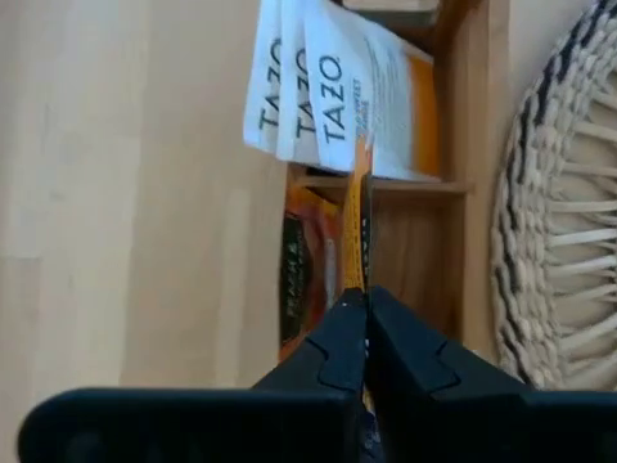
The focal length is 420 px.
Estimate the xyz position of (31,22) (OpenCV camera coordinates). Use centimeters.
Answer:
(-15.0, -11.3, 23.2)

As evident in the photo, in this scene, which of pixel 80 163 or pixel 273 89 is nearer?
pixel 273 89

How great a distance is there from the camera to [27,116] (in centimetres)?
22.6

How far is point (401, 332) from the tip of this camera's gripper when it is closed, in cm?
3.2

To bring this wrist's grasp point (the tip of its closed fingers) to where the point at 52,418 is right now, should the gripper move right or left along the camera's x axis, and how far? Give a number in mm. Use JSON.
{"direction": "left", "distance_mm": 37}

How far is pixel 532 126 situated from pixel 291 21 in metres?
0.132

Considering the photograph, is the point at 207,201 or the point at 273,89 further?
the point at 207,201

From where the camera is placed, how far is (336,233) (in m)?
0.160

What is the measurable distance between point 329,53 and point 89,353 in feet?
0.589

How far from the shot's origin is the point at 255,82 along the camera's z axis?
14.7 cm

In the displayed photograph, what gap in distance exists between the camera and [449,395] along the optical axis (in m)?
0.056

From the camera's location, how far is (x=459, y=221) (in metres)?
0.197

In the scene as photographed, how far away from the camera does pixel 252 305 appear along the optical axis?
0.206m

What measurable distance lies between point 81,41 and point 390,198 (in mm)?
186

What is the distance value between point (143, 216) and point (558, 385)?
0.716 ft

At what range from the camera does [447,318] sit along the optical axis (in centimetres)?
19.8

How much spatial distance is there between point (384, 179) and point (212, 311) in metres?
0.105

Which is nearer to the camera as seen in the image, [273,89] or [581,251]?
[273,89]

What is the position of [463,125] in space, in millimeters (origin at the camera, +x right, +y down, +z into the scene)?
(69, -47, 183)

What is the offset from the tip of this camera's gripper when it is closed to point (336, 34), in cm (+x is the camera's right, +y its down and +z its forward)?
(-0.5, -9.4, 4.8)

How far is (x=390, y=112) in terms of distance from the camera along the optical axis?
0.567 feet

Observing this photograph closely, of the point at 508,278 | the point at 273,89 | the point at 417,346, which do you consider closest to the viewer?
the point at 417,346

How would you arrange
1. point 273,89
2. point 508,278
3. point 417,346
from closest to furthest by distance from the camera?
1. point 417,346
2. point 273,89
3. point 508,278

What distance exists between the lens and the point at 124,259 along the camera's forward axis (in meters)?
0.213

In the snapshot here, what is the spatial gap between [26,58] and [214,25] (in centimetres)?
10.3

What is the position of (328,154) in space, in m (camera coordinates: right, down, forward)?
(0.007, -0.027, 0.150)

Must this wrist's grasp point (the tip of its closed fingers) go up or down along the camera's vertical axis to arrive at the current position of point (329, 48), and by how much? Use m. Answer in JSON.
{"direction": "up", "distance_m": 0.088}
